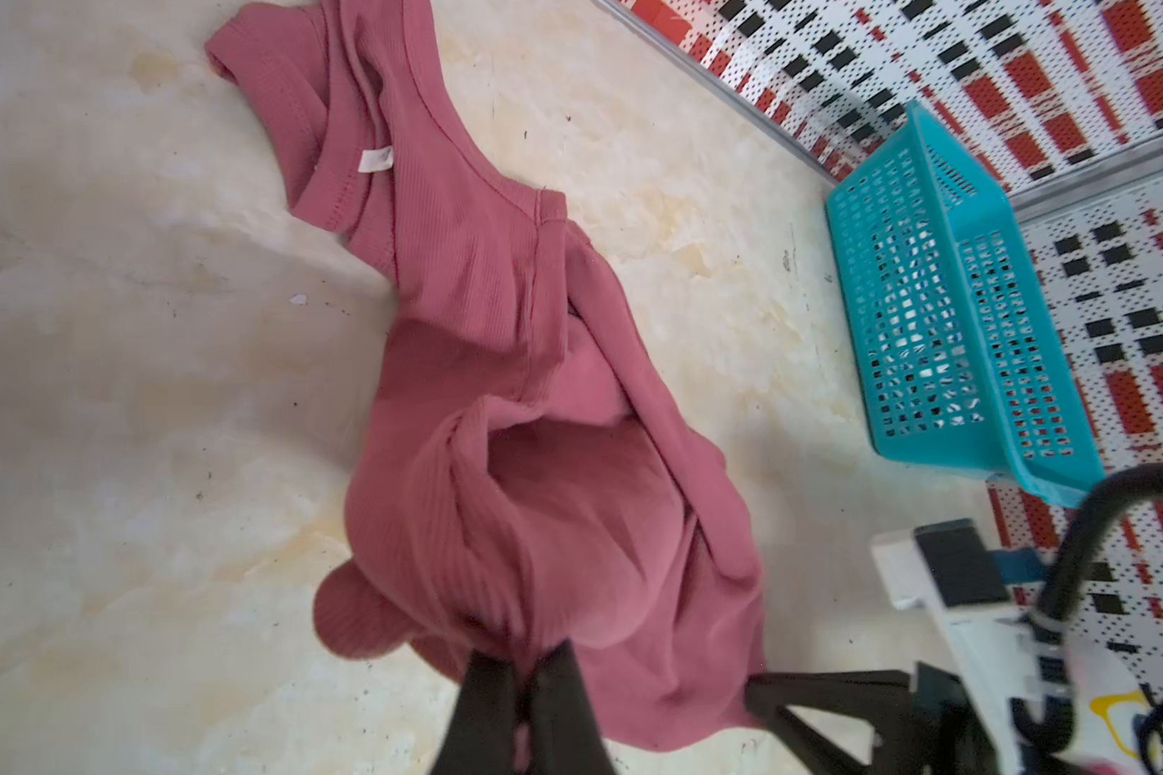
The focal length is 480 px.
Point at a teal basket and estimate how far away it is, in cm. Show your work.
Pixel: (968, 388)
Opposite edges: (880, 148), (996, 475)
Size in the image = √((996 - 880)² + (475 - 148)²) = 347 px
Real size ≈ 30.5 cm
Depth = focal length × real size / size in the image = 480 × 30.5 / 347 = 42.2 cm
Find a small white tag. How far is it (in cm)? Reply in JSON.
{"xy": [375, 160], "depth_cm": 23.3}
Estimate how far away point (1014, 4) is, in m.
0.44
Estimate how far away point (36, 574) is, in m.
0.15
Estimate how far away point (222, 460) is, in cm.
18.3
